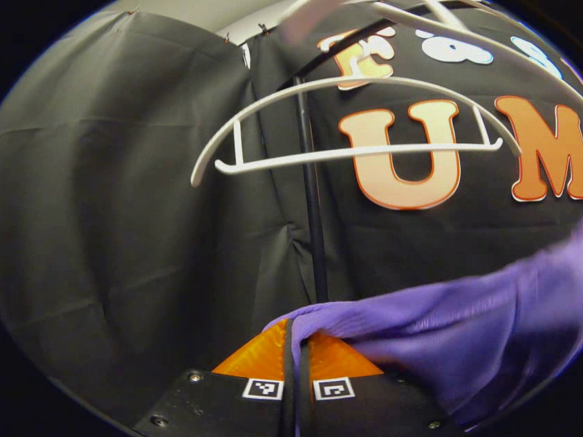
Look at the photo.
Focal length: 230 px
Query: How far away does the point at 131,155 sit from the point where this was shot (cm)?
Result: 36.3
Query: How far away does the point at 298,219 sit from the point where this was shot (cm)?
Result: 73.0
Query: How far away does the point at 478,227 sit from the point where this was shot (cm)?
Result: 38.7
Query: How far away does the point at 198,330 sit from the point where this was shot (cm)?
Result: 42.3
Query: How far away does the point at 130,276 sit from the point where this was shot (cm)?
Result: 32.8
